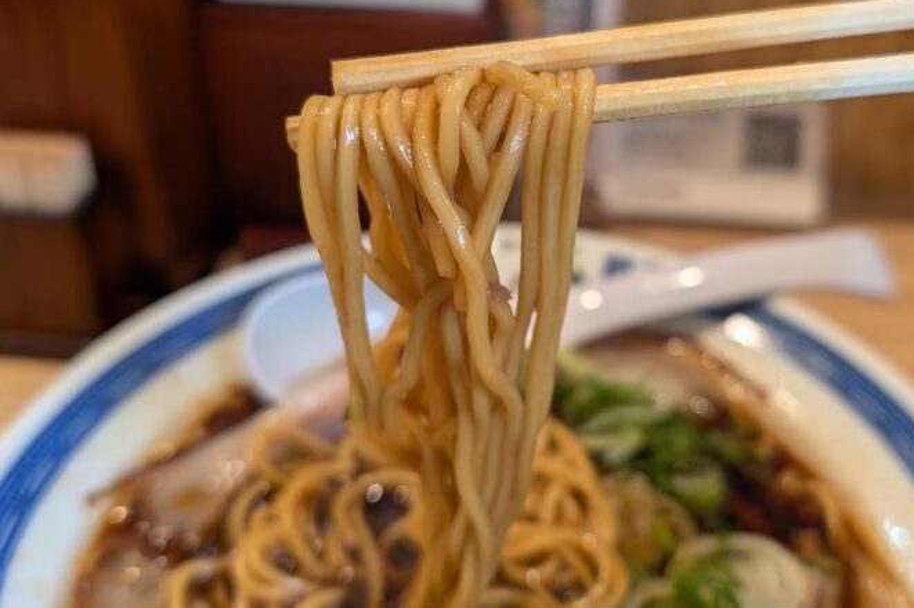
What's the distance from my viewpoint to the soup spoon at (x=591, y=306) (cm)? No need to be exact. 38 cm
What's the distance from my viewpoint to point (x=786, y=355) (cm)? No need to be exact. 37 cm
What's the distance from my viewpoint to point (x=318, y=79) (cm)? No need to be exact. 39 cm
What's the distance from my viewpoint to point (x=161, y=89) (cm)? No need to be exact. 38 cm
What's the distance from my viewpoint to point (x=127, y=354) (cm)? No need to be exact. 36 cm
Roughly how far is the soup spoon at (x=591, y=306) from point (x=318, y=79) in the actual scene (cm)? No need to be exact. 9 cm
